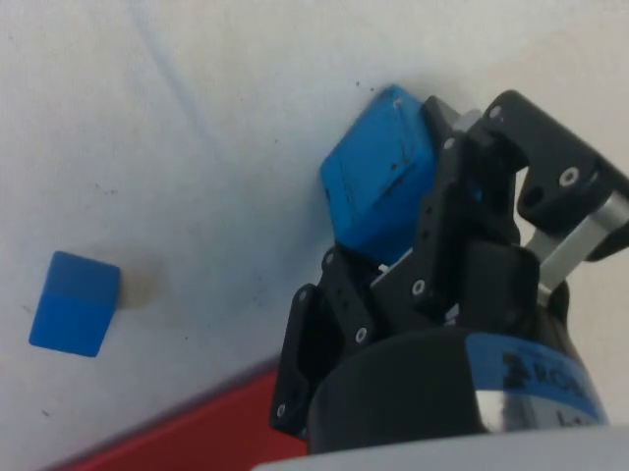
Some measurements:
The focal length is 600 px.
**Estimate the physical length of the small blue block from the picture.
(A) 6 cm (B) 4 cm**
(B) 4 cm

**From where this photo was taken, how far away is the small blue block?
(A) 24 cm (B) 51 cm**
(A) 24 cm

